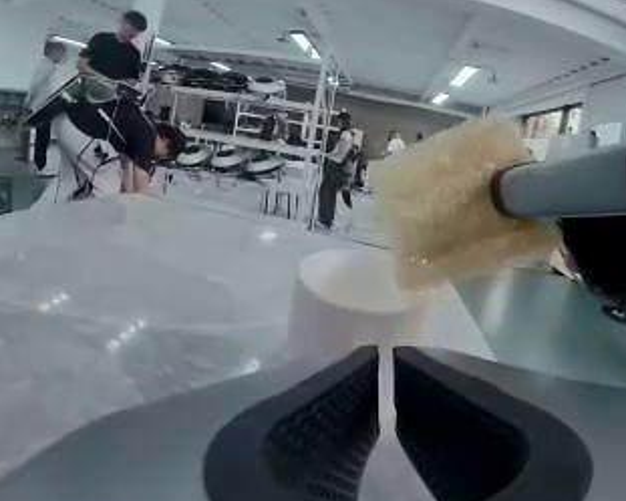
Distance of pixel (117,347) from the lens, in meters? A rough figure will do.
0.2m
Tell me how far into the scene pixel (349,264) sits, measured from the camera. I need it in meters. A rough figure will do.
0.2m
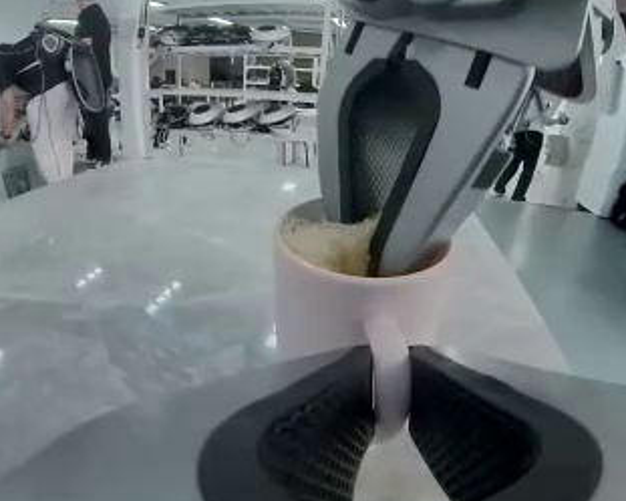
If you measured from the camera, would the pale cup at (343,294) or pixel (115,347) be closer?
the pale cup at (343,294)
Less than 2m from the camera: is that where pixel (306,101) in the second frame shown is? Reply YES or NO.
NO
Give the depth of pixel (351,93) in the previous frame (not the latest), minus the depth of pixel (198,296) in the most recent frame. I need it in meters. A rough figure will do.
3.7m
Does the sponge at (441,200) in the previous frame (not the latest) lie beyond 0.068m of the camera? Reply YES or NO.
YES
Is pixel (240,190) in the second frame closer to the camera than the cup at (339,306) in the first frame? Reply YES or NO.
NO
